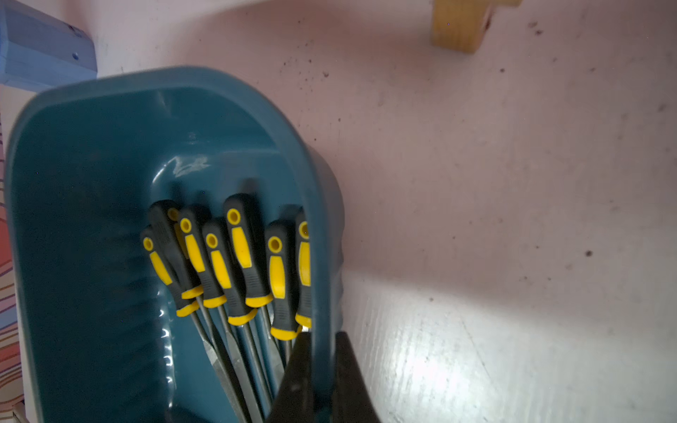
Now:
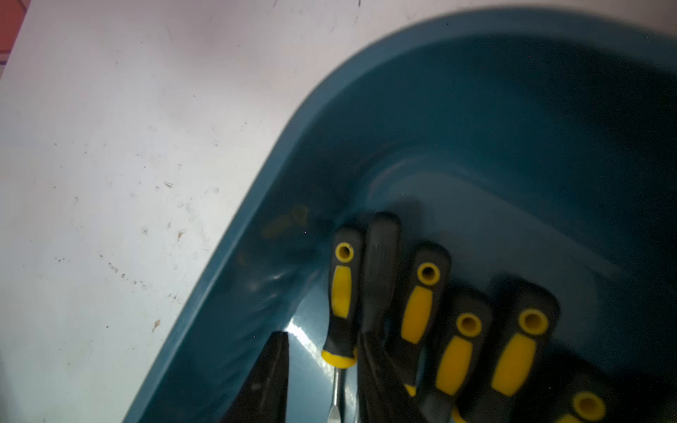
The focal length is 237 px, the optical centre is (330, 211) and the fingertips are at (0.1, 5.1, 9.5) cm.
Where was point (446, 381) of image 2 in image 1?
[224, 280]
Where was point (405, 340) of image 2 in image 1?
[199, 272]
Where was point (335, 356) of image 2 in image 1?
[183, 308]
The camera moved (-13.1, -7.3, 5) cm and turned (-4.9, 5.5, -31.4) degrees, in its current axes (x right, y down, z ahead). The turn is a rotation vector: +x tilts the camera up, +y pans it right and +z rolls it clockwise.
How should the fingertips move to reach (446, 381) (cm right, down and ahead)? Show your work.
Same point in image 1: (224, 280)
Lens distortion: small
With the camera's turn undone = (224, 280) rotated by (4.9, -5.5, 31.4) degrees = (181, 189)
Disparity in x = 181 - 446 = -265 px
Pixels from centre = 181 - 330 = -149 px
Depth = (focal length * move right - pixels from centre * move ahead) / disparity = (237 * (-13.1) - (-149) * 5) / (-265) = (-3104.7 - (-745)) / (-265) = -2359.7 / (-265) = 8.9 cm
Right of the camera ~ 4.4 cm
Down from the camera ~ 6.0 cm
Offset = (right, down, depth) - fingertips = (4.4, 6.0, 8.9) - (0.1, 5.1, 9.5) = (4.3, 0.9, -0.6) cm
If I closed now, would that point be between the fingertips? maybe
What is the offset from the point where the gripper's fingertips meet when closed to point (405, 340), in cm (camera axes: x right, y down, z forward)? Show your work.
Same point in image 1: (199, 272)
Lens distortion: small
With the camera's turn undone = (199, 272) rotated by (4.9, -5.5, 31.4) degrees = (161, 168)
Disparity in x = 161 - 405 = -244 px
Pixels from centre = 161 - 330 = -169 px
Depth = (focal length * move right - pixels from centre * move ahead) / disparity = (237 * (-13.1) - (-169) * 5) / (-244) = (-3104.7 - (-845)) / (-244) = -2259.7 / (-244) = 9.3 cm
Right of the camera ~ 2.9 cm
Down from the camera ~ 4.7 cm
Offset = (right, down, depth) - fingertips = (2.9, 4.7, 9.3) - (0.1, 5.1, 9.5) = (2.8, -0.4, -0.2) cm
If I closed now, would that point be between the fingertips? maybe
